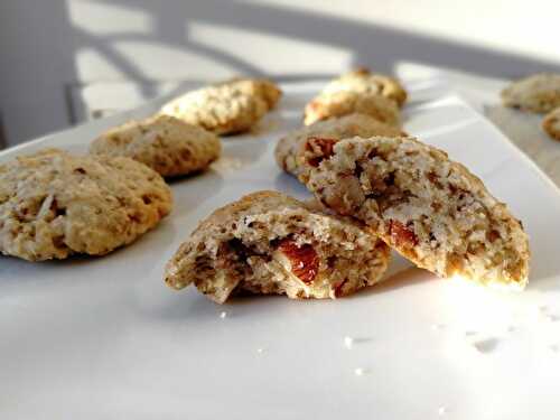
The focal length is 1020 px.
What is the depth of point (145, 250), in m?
0.28
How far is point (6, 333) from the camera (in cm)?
23.7
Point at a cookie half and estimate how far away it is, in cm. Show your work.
Location: (277, 252)
Edges: (176, 252), (389, 252)
Apparent span = 389 - 176 = 213 px
Real span ~ 5.2 cm
Depth = focal length * real span / apparent span = 1020 * 5.2 / 213 = 24.9 cm
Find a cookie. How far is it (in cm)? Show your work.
Location: (421, 206)
Edges: (307, 143), (526, 264)
Apparent span = sqrt((526 - 307)**2 + (264 - 143)**2) = 250 px
Real span ~ 6.1 cm
Depth = focal length * real span / apparent span = 1020 * 6.1 / 250 = 24.9 cm
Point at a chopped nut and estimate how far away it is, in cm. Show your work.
Location: (300, 260)
Edges: (285, 239), (314, 278)
Apparent span = sqrt((314 - 285)**2 + (278 - 239)**2) = 49 px
Real span ~ 1.2 cm
Depth = focal length * real span / apparent span = 1020 * 1.2 / 49 = 25.0 cm
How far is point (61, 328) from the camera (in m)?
0.24
